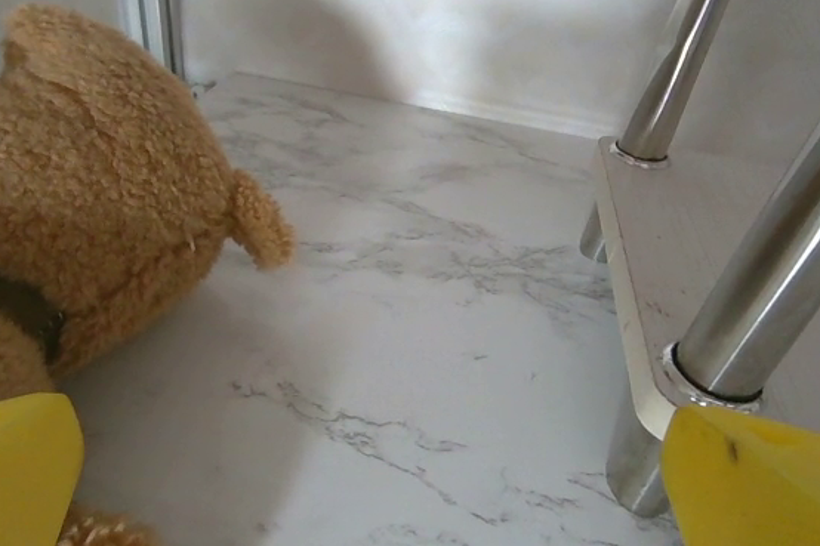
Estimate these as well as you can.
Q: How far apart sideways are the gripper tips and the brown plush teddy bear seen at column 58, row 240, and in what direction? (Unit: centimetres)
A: Approximately 9.9 cm left.
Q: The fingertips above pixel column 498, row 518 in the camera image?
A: Yes.
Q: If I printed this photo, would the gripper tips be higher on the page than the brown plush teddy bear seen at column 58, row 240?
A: No.
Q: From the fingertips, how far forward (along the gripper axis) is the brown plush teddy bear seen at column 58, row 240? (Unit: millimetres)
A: Roughly 89 mm.
